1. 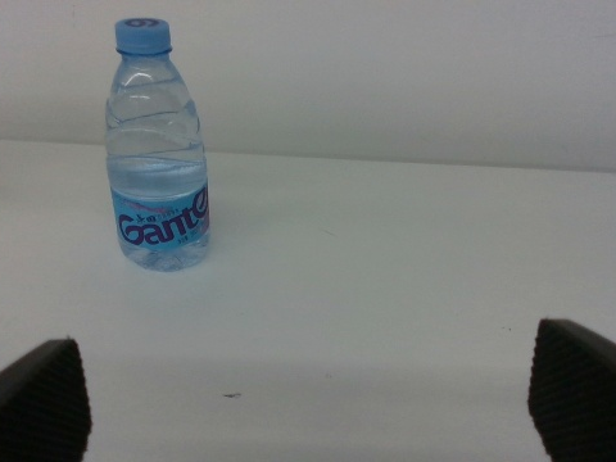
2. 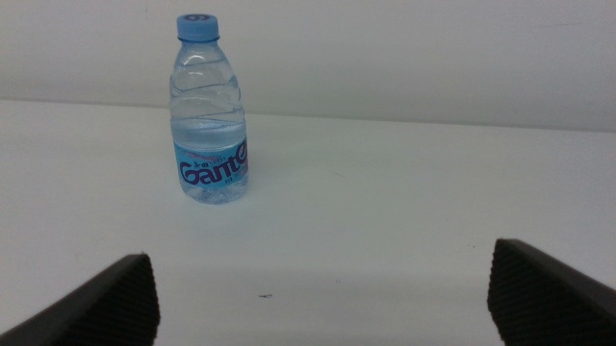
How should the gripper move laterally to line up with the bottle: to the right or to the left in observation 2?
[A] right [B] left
[B]
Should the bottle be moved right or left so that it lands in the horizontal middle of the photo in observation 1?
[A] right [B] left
[A]
